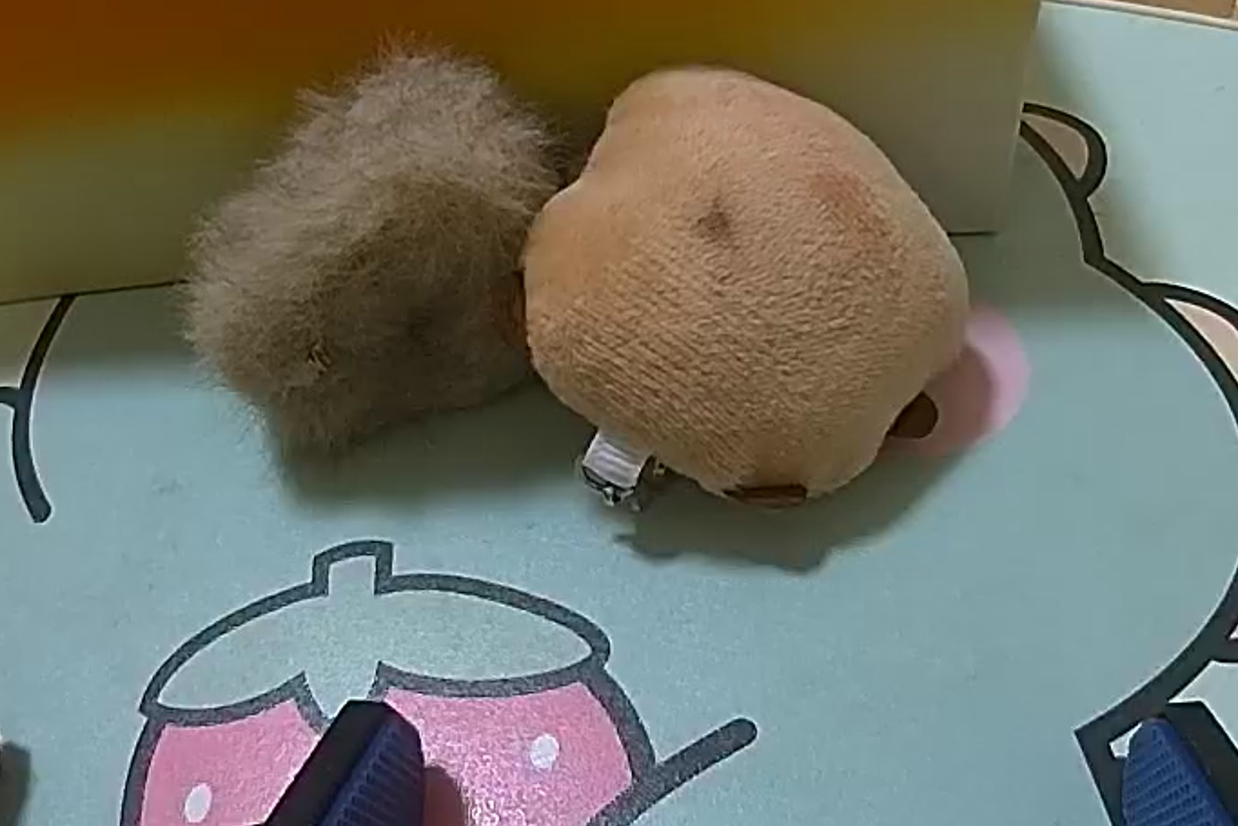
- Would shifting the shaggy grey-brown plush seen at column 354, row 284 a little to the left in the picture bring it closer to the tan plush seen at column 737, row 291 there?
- no
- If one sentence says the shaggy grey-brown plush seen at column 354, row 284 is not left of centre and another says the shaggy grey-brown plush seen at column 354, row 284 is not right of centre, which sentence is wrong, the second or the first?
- the first
